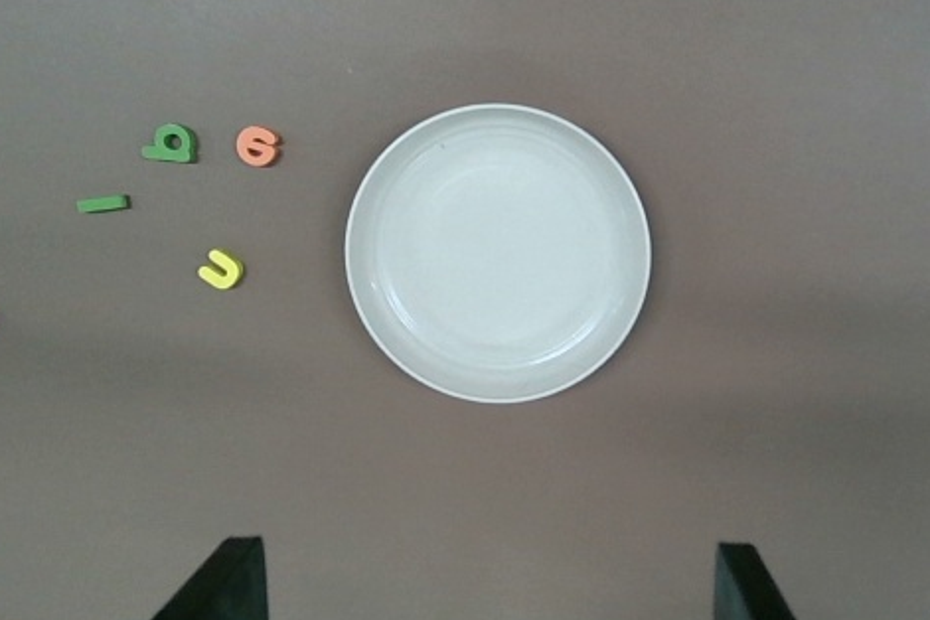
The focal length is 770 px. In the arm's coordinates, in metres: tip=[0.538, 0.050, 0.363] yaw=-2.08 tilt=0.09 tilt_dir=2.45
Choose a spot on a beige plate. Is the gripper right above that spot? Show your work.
Beige plate: at (498, 253)
Going straight down, the gripper lands at: (535, 261)
Offset right in the picture ≈ -0.025 m
Offset up in the picture ≈ 0.006 m
Picture right, in the arm's axes = (cos(yaw), sin(yaw)) = (cos(-2.08), sin(-2.08)) = (-0.487, -0.873)
Picture up, in the arm's axes = (-sin(yaw), cos(yaw)) = (0.873, -0.487)
Move = offset right × picture right + offset up × picture up = -0.025 × (-0.487, -0.873) + 0.006 × (0.873, -0.487) = (0.017, 0.019) m
Target = tip + move = (0.538, 0.050) + (0.017, 0.019) = (0.555, 0.069) m
Distance to move = √(0.017² + 0.019²) = 0.025 m
Lined up (within 0.02 m)? 0.025 ≥ 0.02, so no
